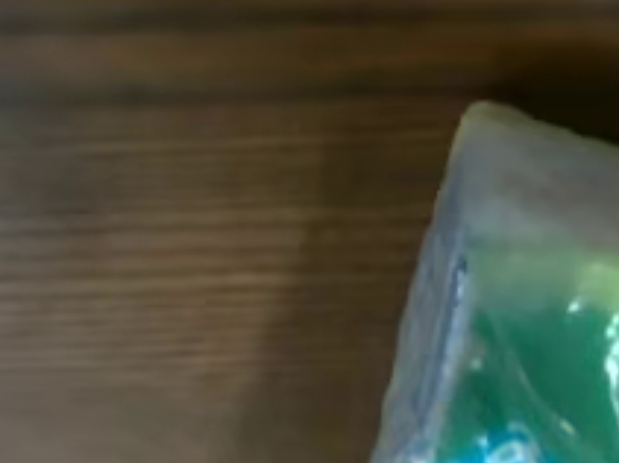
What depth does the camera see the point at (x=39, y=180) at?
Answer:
11.5 centimeters.
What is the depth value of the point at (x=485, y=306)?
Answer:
9.0 centimeters.
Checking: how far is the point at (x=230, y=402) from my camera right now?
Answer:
12.7 centimeters.
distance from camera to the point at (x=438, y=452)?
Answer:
9.6 centimeters.
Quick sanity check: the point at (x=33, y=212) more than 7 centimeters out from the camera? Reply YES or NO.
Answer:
YES.
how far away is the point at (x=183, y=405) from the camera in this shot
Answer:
12.8 centimeters.
